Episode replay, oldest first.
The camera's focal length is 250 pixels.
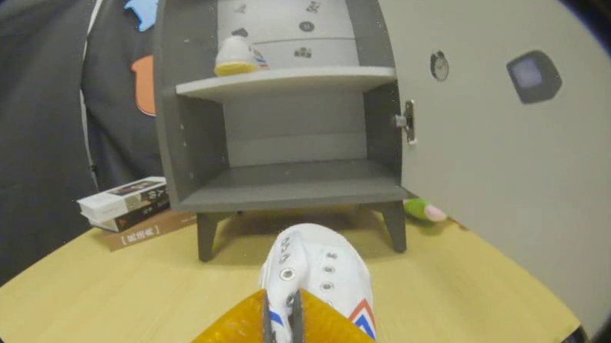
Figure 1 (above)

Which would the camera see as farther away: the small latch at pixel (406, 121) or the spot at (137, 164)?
The spot at (137, 164).
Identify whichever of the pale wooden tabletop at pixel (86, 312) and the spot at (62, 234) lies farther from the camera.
The spot at (62, 234).
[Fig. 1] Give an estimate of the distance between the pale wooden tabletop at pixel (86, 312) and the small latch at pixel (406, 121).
56.1 centimetres.
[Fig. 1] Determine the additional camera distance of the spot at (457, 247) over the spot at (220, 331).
30.3 centimetres.
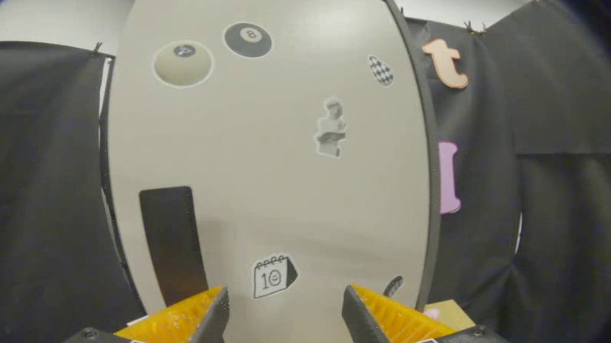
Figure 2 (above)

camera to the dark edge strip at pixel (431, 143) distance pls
33.1 centimetres.
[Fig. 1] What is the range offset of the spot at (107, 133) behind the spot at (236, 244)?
31.1 centimetres.
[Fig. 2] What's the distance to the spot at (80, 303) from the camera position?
54.7 centimetres.
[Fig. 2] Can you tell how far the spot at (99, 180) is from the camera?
78.9 centimetres.
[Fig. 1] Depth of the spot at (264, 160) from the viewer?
59.9 centimetres.
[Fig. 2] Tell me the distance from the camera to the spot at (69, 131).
66.5 centimetres.
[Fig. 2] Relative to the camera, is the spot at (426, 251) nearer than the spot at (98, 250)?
Yes.
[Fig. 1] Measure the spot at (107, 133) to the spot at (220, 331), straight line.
102.8 centimetres.
